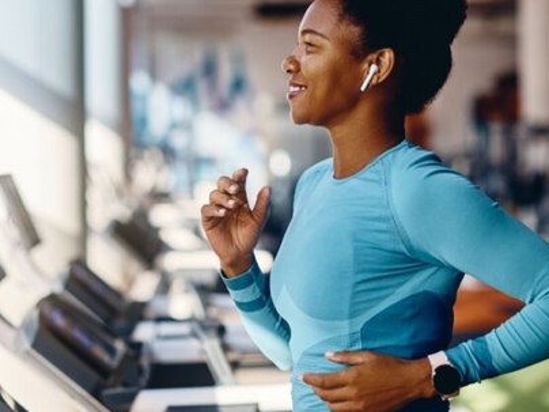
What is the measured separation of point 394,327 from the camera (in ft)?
4.52

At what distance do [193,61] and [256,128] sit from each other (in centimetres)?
463

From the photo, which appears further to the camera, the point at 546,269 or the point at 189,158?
the point at 189,158

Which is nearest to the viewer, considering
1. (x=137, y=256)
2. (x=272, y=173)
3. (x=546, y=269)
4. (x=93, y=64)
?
(x=546, y=269)

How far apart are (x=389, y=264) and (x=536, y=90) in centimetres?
1657

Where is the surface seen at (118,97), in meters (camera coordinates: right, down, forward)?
(-1.44, -1.00, 10.32)

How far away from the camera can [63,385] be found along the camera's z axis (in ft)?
9.15

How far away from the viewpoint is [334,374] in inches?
52.0

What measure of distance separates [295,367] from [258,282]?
0.56ft

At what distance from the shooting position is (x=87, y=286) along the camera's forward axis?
419 centimetres

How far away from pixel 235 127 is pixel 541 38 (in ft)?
32.4

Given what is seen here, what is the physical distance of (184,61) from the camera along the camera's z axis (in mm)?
28478

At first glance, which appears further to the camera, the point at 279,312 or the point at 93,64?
the point at 93,64

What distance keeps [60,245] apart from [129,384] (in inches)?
66.7

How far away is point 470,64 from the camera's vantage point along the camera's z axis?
2738 centimetres

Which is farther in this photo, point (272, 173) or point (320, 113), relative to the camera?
point (272, 173)

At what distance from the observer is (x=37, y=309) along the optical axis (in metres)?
2.92

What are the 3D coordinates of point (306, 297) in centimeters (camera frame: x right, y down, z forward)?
(4, 11, 141)

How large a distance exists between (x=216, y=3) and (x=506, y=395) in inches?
665

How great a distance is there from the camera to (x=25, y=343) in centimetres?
275

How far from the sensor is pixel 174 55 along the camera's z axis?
28583 millimetres

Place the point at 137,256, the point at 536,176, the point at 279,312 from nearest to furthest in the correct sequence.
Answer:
the point at 279,312 < the point at 137,256 < the point at 536,176

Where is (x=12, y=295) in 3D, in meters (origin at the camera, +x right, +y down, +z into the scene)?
(-1.10, 0.38, 4.70)
